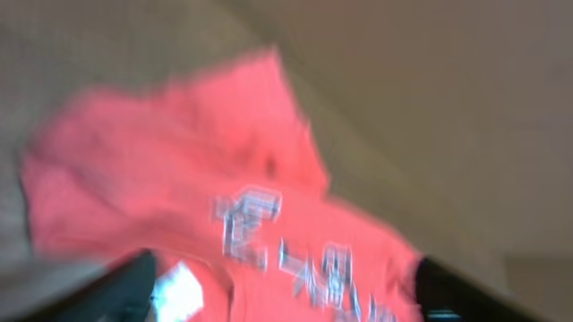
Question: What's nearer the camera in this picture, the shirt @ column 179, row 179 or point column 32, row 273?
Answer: Point column 32, row 273.

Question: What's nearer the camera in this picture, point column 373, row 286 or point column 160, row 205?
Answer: Point column 160, row 205.

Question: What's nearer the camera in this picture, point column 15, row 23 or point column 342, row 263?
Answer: Point column 15, row 23.

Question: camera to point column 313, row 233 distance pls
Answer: 0.352 m.

